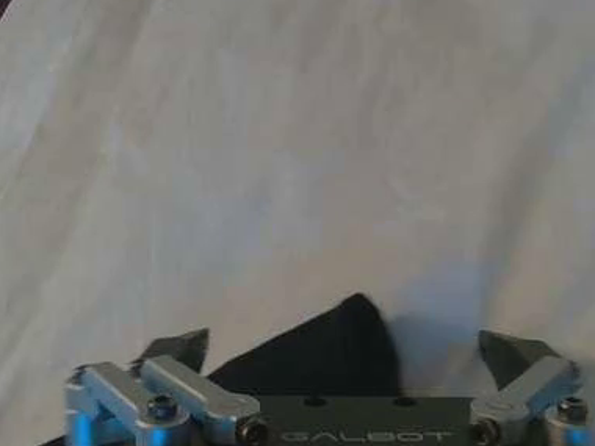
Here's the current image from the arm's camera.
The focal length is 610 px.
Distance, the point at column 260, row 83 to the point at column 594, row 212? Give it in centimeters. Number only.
21.6

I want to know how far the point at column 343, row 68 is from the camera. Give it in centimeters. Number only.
32.5

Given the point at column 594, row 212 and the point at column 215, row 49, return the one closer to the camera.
point at column 594, row 212

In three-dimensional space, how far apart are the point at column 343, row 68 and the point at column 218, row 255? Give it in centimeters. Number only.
11.9

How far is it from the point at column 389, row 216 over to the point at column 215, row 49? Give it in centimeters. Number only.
22.9

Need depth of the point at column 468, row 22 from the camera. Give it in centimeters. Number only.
28.4

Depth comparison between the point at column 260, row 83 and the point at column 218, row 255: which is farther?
point at column 260, row 83

